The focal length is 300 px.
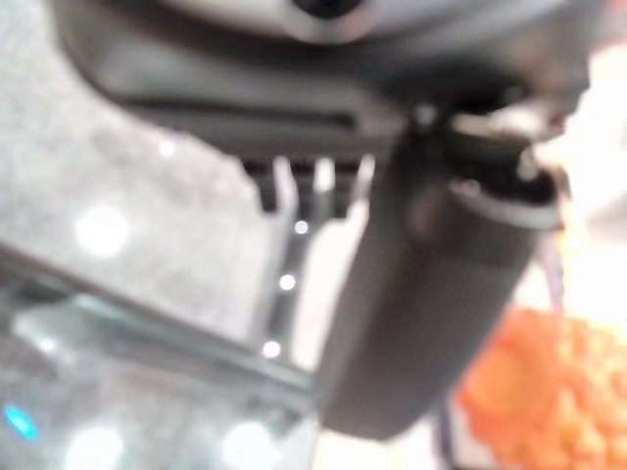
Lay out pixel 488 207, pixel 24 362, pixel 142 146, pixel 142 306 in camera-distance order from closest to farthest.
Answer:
pixel 488 207
pixel 142 306
pixel 24 362
pixel 142 146

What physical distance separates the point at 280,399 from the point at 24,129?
0.570 m

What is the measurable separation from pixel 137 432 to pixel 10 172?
0.443 m

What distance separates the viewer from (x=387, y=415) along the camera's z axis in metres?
0.092

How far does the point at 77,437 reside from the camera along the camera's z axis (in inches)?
16.37

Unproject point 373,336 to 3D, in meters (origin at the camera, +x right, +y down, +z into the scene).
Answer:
(0.011, 0.022, 0.072)

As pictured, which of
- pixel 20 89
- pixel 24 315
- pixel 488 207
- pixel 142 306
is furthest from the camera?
pixel 20 89

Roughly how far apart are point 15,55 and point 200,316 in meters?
0.544

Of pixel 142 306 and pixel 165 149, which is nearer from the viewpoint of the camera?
pixel 142 306

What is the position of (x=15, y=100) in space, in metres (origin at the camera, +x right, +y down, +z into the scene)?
(-0.497, -0.232, 0.461)

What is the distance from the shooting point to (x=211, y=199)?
2.345 ft

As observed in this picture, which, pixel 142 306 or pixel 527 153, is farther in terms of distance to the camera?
pixel 142 306

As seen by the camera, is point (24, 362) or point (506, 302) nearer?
point (506, 302)

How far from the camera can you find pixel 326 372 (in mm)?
101

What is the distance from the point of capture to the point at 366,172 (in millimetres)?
151

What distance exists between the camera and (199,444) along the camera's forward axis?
54.1cm

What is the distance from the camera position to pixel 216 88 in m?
0.048

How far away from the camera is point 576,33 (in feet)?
0.137

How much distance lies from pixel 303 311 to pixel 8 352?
56.4 centimetres

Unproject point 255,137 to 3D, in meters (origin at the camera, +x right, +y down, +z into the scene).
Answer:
(-0.016, -0.024, 0.065)

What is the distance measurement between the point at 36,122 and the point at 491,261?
2.263ft

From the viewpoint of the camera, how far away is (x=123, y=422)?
46.2 centimetres

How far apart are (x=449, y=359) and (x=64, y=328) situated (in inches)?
10.57
